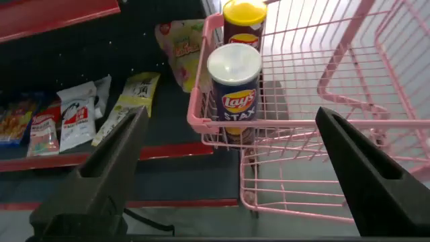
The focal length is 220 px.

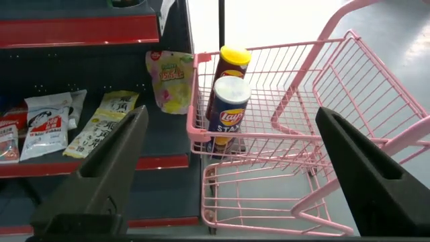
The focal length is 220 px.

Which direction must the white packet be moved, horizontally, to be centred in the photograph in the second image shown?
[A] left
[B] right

[B]

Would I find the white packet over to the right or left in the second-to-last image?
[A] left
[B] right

[A]

